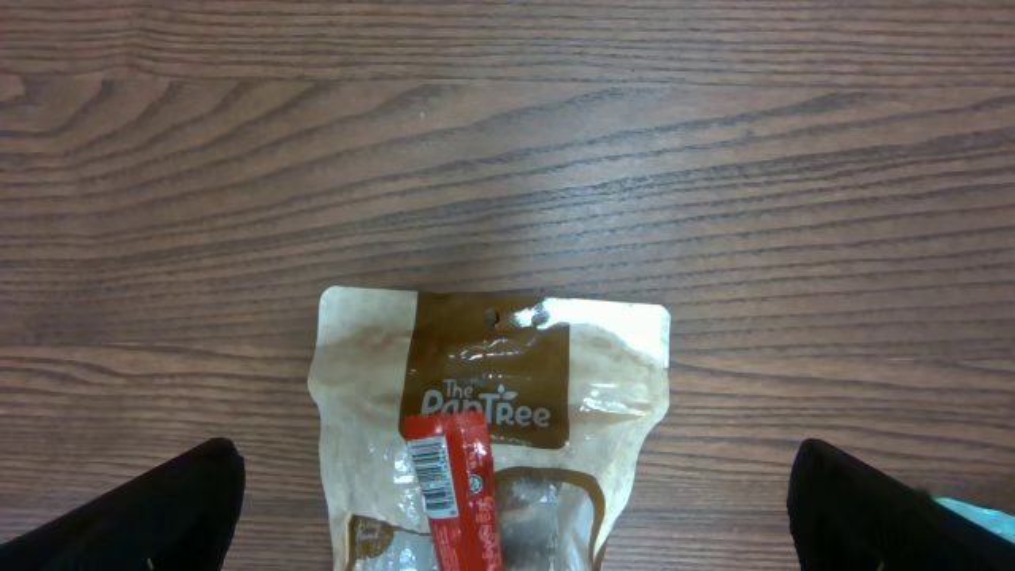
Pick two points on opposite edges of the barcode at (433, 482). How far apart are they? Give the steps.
Actual size: about 3.3 cm
Endpoints: (426, 438), (439, 518)
Size in the image = sqrt((439 - 426)^2 + (518 - 438)^2) = 81 px
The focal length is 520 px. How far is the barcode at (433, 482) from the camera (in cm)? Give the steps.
Distance from the camera = focal length * actual size / size in the image = 520 * 3.3 / 81 = 21.2 cm
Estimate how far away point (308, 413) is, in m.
0.24
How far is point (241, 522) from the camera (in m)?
0.24
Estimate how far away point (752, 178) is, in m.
0.23
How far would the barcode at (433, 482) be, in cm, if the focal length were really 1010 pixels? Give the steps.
Distance from the camera = focal length * actual size / size in the image = 1010 * 3.3 / 81 = 41.1 cm
